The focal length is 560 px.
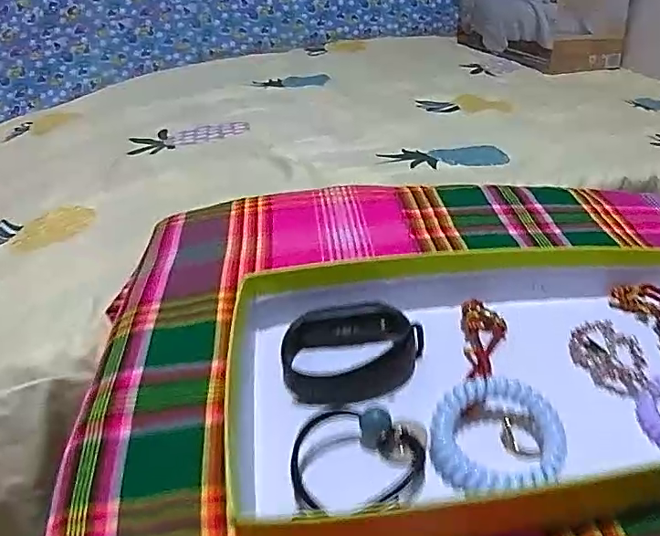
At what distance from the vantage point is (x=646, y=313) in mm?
286

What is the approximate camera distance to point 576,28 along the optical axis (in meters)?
1.312

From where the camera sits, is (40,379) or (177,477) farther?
(40,379)

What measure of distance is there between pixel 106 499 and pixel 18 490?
0.280m

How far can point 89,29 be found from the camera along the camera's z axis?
1165 millimetres

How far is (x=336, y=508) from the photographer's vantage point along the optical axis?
19.6 centimetres

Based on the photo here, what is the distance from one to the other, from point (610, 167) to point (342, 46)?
0.937 m

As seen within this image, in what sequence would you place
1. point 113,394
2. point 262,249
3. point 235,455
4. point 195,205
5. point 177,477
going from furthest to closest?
1. point 195,205
2. point 262,249
3. point 113,394
4. point 177,477
5. point 235,455

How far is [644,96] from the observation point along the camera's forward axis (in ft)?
3.987

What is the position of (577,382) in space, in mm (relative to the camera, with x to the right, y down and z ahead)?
(118, 52, 246)

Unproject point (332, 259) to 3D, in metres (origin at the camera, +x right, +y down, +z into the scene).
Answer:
(0.002, -0.005, 0.360)

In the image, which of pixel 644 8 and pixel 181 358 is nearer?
pixel 181 358

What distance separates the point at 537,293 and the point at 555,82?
1.135m

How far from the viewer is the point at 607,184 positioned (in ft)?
2.225

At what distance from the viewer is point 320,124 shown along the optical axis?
89.4 cm

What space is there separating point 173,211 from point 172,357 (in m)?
0.381

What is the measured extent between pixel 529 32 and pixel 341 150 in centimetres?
89.7

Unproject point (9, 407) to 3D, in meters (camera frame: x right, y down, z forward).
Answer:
(-0.273, 0.090, 0.406)

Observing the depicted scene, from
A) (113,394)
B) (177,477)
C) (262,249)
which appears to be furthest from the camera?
(262,249)

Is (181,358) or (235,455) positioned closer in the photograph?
(235,455)

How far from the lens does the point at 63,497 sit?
0.701 feet

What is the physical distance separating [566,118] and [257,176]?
582 mm

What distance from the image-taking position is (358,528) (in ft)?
0.534
